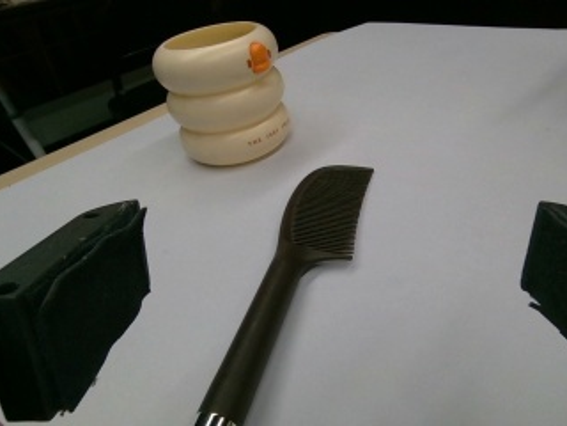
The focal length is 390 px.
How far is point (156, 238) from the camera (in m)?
0.269
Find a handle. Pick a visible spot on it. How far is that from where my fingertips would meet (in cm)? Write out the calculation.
Where the fingertips would meet: pixel (342, 220), depth ≈ 11.2 cm
Handle: pixel (248, 362), depth ≈ 16.4 cm
Ahead = object depth − fingertip depth = 16.4 − 11.2 = 5.2 cm
Right of the fingertips ≈ -3.5 cm
Down from the fingertips ≈ 6.2 cm
Total distance = √(ahead² + right² + down²) = √(5.2² + (-3.5)² + 6.2²) = 8.8 cm
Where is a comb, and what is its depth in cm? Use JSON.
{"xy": [323, 210], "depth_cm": 25.9}
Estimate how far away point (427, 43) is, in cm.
54.2
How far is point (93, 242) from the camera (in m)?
0.074
